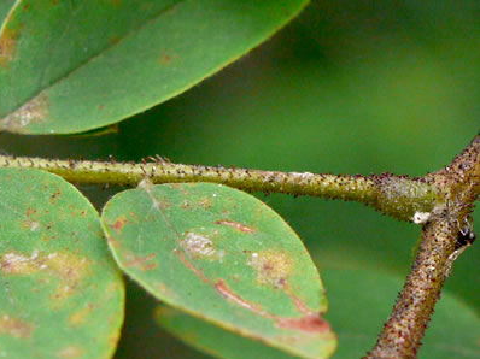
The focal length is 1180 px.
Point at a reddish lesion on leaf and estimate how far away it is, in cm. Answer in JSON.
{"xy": [280, 322], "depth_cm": 13.2}
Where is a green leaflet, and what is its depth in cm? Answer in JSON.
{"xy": [12, 278], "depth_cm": 13.9}
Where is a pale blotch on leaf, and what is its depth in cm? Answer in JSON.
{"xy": [47, 269], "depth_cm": 14.0}
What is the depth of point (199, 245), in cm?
14.3
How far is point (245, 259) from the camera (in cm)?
14.1
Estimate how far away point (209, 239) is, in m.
0.144
